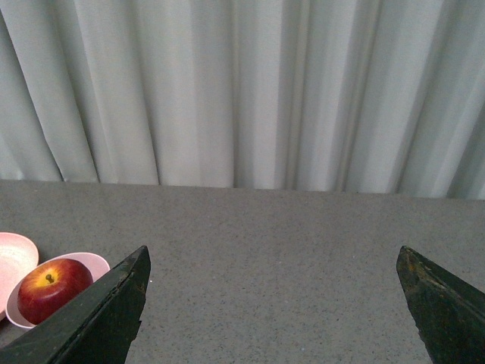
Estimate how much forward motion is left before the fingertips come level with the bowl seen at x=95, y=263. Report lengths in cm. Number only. 24.5
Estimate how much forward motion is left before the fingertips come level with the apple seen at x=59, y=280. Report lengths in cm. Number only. 17.4
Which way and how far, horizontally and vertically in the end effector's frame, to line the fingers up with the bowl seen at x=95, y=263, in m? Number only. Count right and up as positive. (-0.225, -0.248)
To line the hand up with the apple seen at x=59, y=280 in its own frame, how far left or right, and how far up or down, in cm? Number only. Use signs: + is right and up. (-22.6, -20.4)
